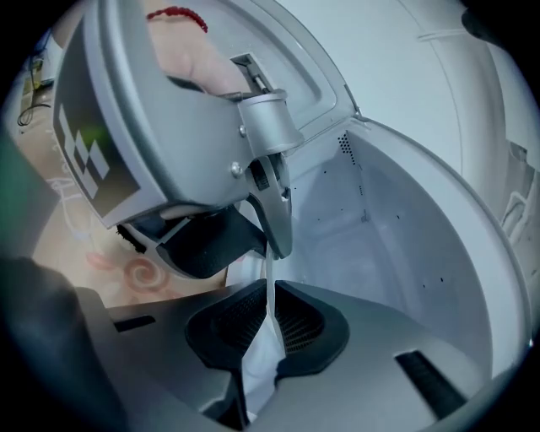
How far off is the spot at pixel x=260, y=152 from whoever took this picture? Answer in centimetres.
7 centimetres
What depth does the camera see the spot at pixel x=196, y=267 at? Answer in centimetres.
8 centimetres
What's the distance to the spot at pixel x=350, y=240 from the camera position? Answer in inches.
12 inches
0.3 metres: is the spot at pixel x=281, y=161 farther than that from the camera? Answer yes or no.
No
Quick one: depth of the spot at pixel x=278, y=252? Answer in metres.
0.13 metres
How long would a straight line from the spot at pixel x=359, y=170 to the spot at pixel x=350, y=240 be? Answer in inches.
8 inches
